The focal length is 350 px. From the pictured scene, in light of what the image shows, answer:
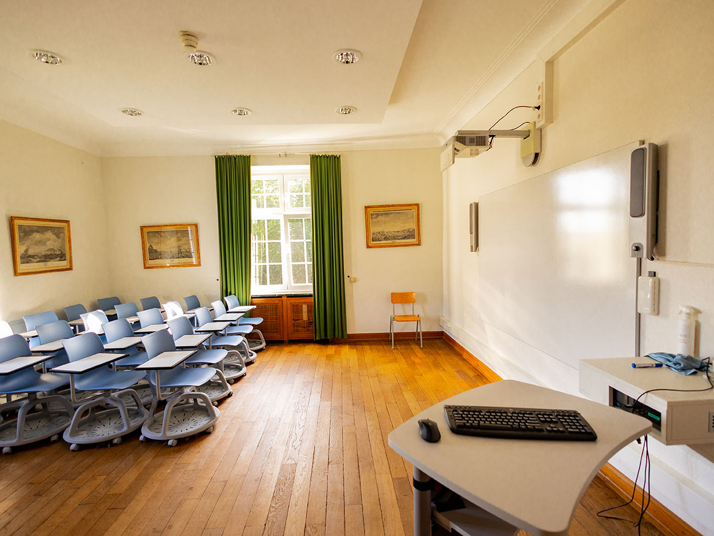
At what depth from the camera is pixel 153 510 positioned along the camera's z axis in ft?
6.75

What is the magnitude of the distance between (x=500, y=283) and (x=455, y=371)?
128 centimetres

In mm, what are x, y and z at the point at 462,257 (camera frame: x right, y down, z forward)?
(1445, -146, 4723)

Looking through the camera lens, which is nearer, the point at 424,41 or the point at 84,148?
the point at 424,41

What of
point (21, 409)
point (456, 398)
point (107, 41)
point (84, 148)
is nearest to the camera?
point (456, 398)

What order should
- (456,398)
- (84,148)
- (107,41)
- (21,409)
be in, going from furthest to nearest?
(84,148)
(21,409)
(107,41)
(456,398)

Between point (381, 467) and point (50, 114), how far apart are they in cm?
536

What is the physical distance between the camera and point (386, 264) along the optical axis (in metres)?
5.62

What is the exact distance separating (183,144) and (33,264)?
8.32ft

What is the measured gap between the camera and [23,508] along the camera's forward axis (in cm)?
211

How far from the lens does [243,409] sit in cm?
335

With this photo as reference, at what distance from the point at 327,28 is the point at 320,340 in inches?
174

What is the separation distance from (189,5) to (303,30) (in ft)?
2.22

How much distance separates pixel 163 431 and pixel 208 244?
3406mm

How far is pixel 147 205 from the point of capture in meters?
5.54

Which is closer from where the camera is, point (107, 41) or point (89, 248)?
point (107, 41)

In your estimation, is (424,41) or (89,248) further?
(89,248)

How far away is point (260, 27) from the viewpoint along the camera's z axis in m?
2.23

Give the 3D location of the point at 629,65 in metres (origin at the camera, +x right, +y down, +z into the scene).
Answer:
(1.58, -1.17, 2.00)

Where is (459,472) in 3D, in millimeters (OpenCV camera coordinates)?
(324, 642, 1089)

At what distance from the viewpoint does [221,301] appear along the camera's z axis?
543cm

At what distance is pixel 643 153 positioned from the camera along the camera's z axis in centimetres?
186

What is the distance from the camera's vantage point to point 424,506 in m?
1.32
